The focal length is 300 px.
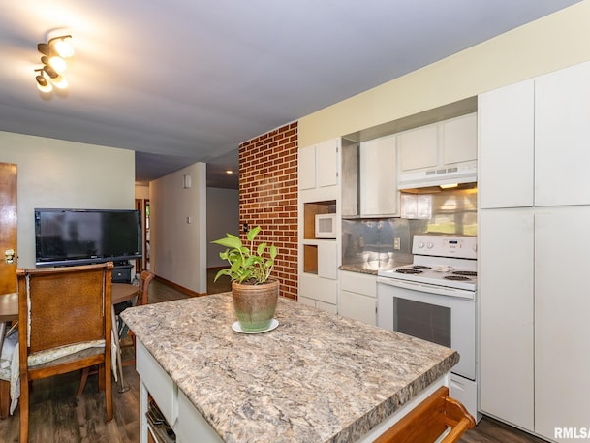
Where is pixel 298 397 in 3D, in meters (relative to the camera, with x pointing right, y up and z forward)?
(0.01, -0.40, 0.68)

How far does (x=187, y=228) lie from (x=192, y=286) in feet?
3.40

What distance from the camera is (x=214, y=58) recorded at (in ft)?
6.57

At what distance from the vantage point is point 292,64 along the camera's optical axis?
2092 mm

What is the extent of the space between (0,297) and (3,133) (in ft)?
7.67

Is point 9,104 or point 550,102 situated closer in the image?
point 550,102

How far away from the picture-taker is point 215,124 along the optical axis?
3.30 m

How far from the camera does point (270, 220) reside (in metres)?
3.59

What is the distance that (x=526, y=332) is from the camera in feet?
5.68

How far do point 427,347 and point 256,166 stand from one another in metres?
3.16

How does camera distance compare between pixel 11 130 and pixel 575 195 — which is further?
pixel 11 130

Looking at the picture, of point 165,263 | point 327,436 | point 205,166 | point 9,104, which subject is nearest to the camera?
point 327,436

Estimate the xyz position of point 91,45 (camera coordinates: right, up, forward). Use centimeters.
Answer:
(-123, 107, 182)

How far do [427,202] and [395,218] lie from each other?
33 centimetres

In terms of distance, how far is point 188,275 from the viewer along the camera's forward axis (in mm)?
5420

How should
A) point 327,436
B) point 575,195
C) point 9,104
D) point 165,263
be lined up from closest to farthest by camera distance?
point 327,436, point 575,195, point 9,104, point 165,263

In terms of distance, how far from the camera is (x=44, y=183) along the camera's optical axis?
12.3 feet

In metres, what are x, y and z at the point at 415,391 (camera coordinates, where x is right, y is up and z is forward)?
(0.30, -0.42, 0.77)

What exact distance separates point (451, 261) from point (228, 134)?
275 cm

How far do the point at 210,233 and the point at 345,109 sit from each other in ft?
21.4

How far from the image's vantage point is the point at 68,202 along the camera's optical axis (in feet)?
12.8

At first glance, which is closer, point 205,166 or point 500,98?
point 500,98

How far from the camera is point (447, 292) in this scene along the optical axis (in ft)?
6.58
